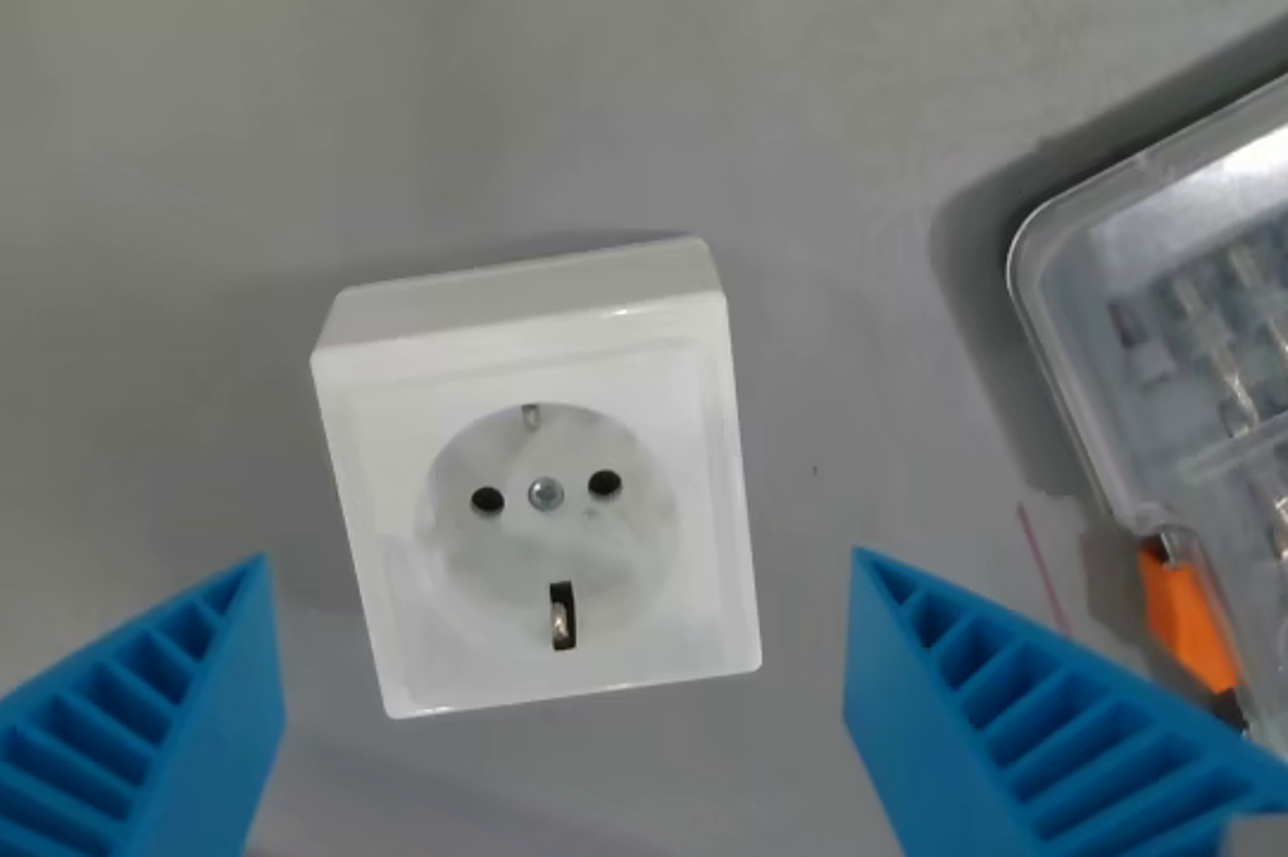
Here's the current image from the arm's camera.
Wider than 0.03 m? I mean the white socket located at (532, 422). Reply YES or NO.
YES
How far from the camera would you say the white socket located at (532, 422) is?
The distance between the camera and the white socket located at (532, 422) comes out to 0.224 m.
